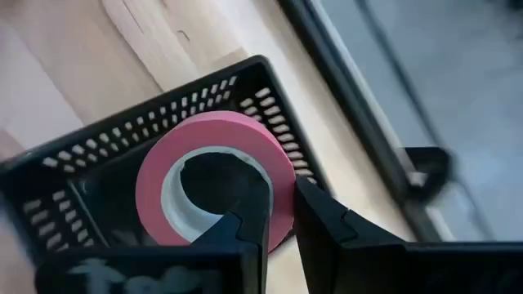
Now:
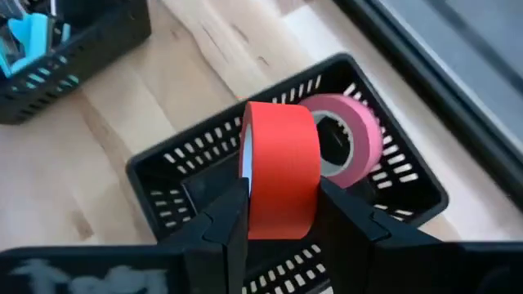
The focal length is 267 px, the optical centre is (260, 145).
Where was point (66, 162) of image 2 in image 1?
out of view
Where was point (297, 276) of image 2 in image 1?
hidden
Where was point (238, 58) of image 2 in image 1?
[154, 27]
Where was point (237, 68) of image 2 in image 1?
[153, 39]
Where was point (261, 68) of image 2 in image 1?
[181, 43]
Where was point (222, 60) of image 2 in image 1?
[134, 26]
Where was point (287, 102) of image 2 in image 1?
[209, 94]
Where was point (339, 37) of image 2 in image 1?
[264, 19]
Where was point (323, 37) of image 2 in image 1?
[250, 18]
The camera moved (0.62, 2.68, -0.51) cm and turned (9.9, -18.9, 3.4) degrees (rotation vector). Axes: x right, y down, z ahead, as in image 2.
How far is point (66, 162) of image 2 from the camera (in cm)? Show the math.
Same point in image 1: out of view, so can't triangulate
Estimated depth ≈ 20.2 cm
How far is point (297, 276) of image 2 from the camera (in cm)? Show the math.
Same point in image 1: hidden, so can't triangulate
Estimated depth ≈ 16.5 cm
